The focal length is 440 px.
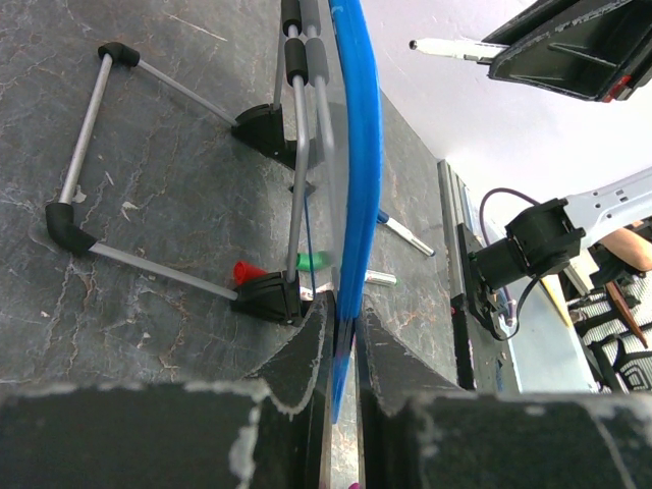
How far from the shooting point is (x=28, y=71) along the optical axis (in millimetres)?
233

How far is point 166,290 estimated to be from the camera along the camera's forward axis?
0.230 metres

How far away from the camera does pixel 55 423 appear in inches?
1.36

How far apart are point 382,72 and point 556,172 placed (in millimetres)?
412

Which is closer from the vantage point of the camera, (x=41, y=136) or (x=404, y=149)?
(x=41, y=136)

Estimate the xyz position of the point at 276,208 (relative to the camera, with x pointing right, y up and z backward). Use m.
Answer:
(-0.037, 0.028, -0.341)

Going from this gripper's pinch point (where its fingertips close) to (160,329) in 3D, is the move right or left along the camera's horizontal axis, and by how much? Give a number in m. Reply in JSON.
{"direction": "left", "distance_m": 0.086}

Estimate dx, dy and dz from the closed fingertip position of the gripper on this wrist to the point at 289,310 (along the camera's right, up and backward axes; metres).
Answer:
(-0.028, -0.020, -0.117)

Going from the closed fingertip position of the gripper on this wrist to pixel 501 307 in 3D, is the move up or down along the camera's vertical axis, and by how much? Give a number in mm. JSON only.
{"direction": "down", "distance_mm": 72}

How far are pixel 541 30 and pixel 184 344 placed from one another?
257 mm

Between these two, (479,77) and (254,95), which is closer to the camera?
(254,95)

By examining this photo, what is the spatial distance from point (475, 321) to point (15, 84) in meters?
0.490

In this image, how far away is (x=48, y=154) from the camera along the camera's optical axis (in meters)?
0.218

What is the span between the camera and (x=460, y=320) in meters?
0.512

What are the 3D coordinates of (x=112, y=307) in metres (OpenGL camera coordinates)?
(-0.096, -0.028, -0.204)

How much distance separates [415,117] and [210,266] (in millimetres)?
656

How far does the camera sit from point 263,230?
0.315 metres

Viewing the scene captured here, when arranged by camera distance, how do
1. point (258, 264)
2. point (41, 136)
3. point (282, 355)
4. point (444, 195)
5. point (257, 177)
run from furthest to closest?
point (444, 195), point (257, 177), point (258, 264), point (41, 136), point (282, 355)

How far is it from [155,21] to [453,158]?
25.83 inches

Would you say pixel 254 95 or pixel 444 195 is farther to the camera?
pixel 444 195

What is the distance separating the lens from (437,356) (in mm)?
426

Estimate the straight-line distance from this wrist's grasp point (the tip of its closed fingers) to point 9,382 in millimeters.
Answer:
124

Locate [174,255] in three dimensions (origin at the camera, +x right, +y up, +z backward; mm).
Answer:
(-82, -6, -245)

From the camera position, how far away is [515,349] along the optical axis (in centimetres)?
61.7

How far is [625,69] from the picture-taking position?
253 mm

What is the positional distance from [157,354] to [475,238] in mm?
598

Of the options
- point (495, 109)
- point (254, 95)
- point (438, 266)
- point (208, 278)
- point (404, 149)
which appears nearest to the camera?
point (208, 278)
